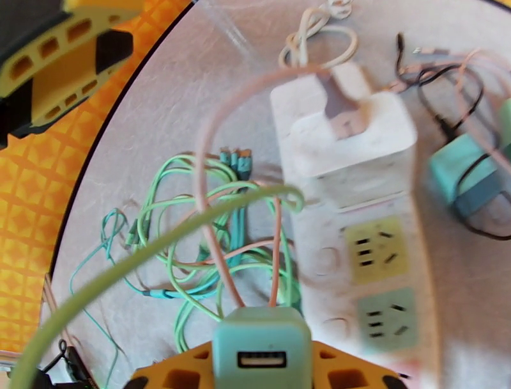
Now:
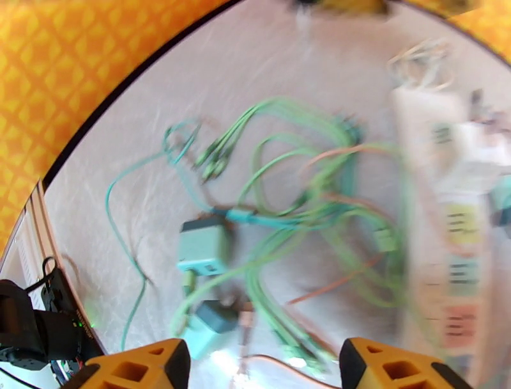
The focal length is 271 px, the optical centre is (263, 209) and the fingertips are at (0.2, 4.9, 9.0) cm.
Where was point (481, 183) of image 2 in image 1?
[389, 184]
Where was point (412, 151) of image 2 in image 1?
[286, 174]
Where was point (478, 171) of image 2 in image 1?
[357, 177]
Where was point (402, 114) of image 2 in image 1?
[275, 125]
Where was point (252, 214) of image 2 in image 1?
[164, 291]
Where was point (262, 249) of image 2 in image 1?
[180, 317]
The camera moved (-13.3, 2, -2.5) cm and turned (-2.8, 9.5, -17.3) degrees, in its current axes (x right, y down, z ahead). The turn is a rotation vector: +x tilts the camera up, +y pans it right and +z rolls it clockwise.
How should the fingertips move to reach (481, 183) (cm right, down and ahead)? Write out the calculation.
In image 1: (389, 184)
Lens distortion: too large to triangulate
Estimated depth: about 15.5 cm
Right of the camera: about 17.2 cm
Down from the camera: about -2.1 cm
Offset = (right, down, depth) - fingertips = (17.2, -2.1, 15.5) - (0.2, 4.9, 9.0) = (17.0, -7.0, 6.5) cm
Between the fingers? no
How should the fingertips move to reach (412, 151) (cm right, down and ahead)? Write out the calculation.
In image 1: (286, 174)
Lens distortion: too large to triangulate
Estimated depth: about 20.1 cm
Right of the camera: about 12.8 cm
Down from the camera: about -5.0 cm
Offset = (right, down, depth) - fingertips = (12.8, -5.0, 20.1) - (0.2, 4.9, 9.0) = (12.6, -9.9, 11.1) cm
Between the fingers? no
